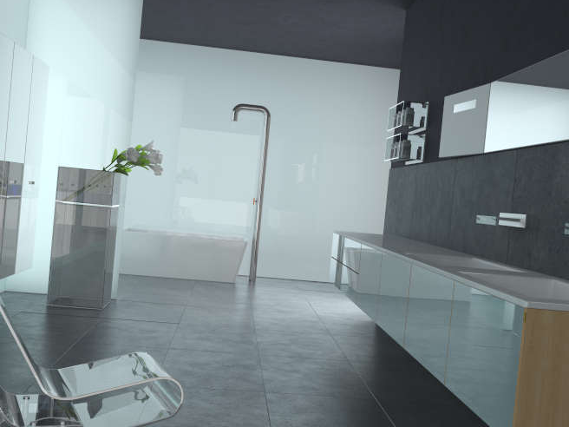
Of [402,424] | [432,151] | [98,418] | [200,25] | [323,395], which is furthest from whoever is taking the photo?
[200,25]

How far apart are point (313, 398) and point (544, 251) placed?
1.94 m

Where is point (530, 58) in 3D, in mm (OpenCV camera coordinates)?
(1641, -1034, 5063)

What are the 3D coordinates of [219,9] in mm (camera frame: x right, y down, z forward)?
(-861, -2701, 10264)

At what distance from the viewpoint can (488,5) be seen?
6.07 m

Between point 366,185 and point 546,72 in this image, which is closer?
point 546,72

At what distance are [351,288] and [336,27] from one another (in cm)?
492

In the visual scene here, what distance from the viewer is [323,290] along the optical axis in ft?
39.5

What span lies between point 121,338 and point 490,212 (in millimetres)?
3455

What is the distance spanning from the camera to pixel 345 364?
6649 mm

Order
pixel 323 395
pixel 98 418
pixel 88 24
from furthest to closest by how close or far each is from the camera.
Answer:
pixel 88 24, pixel 323 395, pixel 98 418

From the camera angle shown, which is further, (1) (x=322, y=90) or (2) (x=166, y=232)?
(1) (x=322, y=90)

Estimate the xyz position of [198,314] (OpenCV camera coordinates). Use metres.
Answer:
(-0.96, 1.13, 8.62)

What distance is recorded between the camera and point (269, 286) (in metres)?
11.9

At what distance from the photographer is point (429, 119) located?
25.0ft

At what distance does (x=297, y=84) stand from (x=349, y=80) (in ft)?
2.99

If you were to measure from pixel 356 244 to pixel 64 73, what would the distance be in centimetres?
430

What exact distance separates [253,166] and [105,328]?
20.1 ft

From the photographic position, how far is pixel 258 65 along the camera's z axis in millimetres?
13015

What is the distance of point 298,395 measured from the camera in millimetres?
5453

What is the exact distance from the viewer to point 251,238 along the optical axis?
13083mm

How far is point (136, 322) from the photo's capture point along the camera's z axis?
782cm
